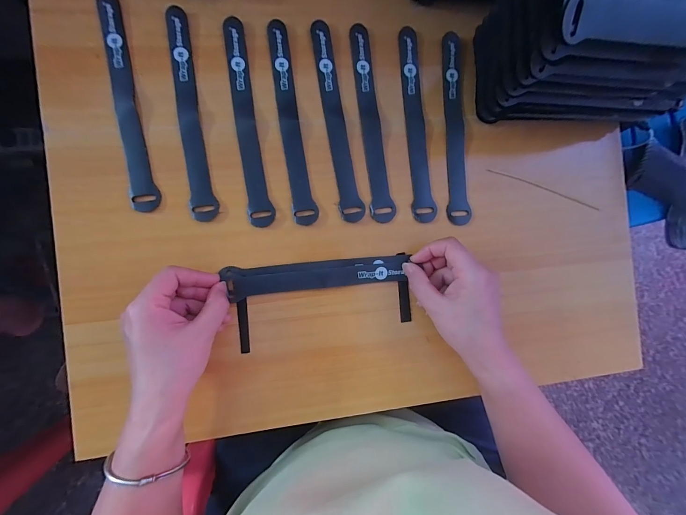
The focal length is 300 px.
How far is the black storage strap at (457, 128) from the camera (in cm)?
32.5
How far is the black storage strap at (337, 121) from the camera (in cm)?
30.4
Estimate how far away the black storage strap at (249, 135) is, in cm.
29.3
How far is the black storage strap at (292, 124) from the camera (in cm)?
29.8
